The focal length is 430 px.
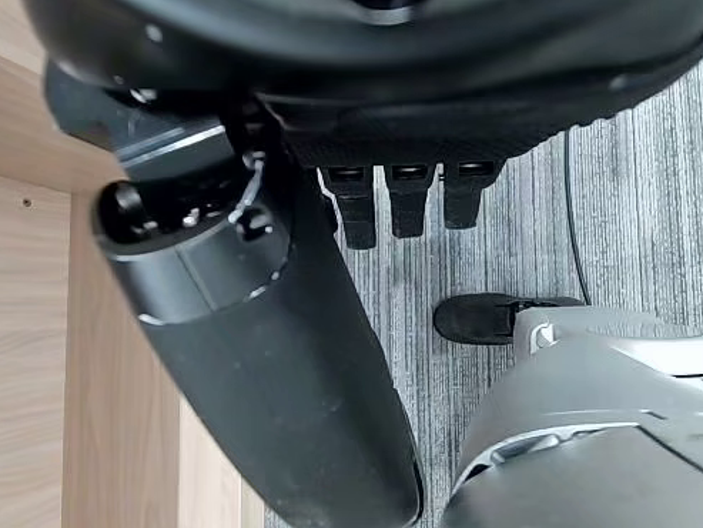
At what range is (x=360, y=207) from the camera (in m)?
0.14

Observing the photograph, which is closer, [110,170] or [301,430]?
[301,430]

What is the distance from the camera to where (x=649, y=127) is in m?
0.56

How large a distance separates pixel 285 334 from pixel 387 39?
0.149ft

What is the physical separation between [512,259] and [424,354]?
18.1cm

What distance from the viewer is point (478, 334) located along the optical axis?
573mm

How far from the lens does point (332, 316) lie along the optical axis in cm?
7.8

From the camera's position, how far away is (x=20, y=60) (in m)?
0.31

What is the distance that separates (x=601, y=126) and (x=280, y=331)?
64.0 centimetres

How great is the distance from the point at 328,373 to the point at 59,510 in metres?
0.79

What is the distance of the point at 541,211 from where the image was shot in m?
0.59

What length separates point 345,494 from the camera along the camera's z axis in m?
0.09

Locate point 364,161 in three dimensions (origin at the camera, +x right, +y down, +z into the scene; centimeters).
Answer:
(0.2, -1.8, 7.6)

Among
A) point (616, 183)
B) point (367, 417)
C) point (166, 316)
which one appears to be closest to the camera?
point (166, 316)

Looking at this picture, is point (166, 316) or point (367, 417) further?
point (367, 417)

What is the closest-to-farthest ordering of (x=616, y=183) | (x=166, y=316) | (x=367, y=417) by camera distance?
(x=166, y=316)
(x=367, y=417)
(x=616, y=183)

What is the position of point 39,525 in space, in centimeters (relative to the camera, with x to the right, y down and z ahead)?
(-44.6, 37.4, 61.6)

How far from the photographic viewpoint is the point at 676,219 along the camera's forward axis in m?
0.55

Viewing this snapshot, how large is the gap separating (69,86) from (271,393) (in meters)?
0.05

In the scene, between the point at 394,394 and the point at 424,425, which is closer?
the point at 394,394

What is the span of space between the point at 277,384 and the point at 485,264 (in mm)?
562

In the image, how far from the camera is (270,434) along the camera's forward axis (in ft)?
0.26

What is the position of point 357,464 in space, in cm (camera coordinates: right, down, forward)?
(0.1, 4.2, 8.9)
